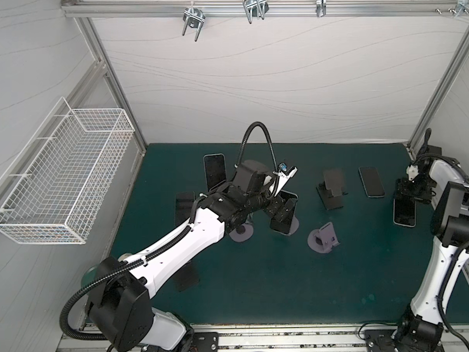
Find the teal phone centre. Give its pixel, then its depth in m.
(278, 222), 0.732 m
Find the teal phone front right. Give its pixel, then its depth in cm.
(372, 180), 111.9 cm
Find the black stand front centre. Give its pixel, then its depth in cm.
(188, 276), 87.3 cm
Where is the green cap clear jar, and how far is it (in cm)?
(89, 274), 77.4 cm
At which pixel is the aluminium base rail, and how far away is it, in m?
(294, 347), 0.766 m
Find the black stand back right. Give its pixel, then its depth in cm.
(331, 193), 99.5 cm
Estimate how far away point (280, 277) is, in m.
0.886
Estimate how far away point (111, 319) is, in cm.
43.1
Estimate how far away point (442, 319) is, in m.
0.648
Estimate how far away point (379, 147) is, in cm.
124.6
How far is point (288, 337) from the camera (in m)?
0.775
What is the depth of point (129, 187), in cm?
115.4
